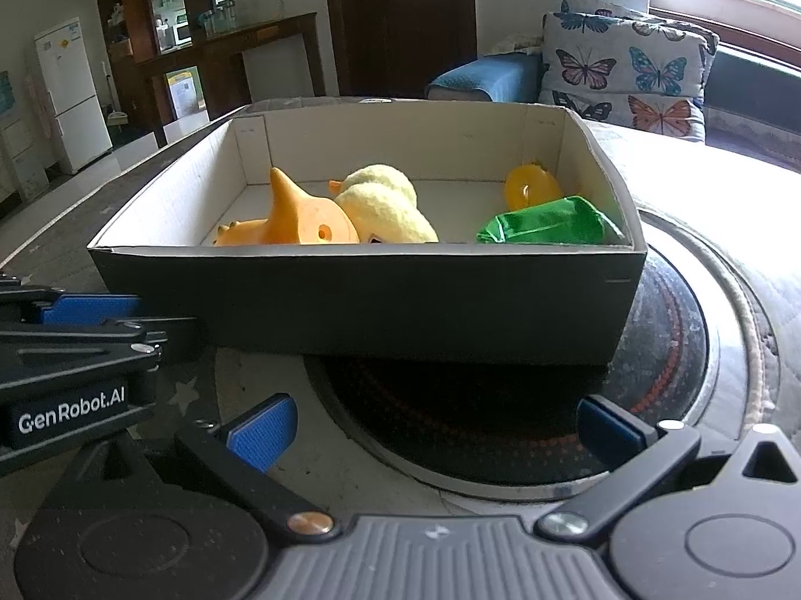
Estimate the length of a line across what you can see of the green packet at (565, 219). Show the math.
Actual size ~ 5.1 cm
Edges: (493, 218), (610, 220)
Size in pixels = sqrt((610 - 493)**2 + (220 - 218)**2) = 117 px
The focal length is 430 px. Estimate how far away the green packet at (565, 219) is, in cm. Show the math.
Distance = focal length * actual size / size in pixels = 430 * 5.1 / 117 = 18.7 cm
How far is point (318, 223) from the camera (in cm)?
18.6
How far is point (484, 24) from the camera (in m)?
1.723
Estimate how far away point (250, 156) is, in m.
0.339
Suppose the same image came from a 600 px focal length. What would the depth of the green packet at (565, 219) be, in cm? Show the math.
Distance = focal length * actual size / size in pixels = 600 * 5.1 / 117 = 26.2 cm
